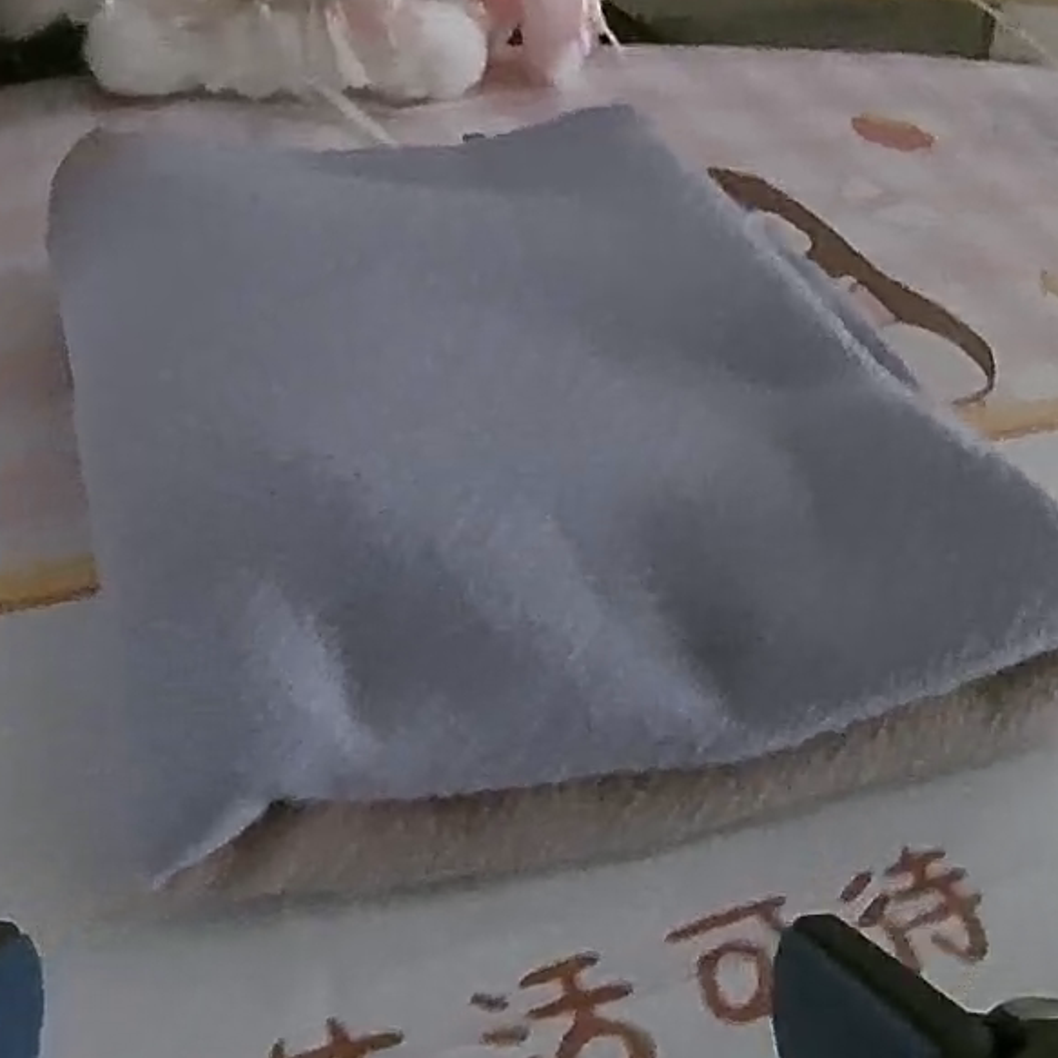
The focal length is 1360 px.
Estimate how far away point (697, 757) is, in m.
0.222
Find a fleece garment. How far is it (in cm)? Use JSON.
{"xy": [519, 487], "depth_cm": 23.5}
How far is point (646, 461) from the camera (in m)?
0.243
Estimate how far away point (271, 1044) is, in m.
0.209
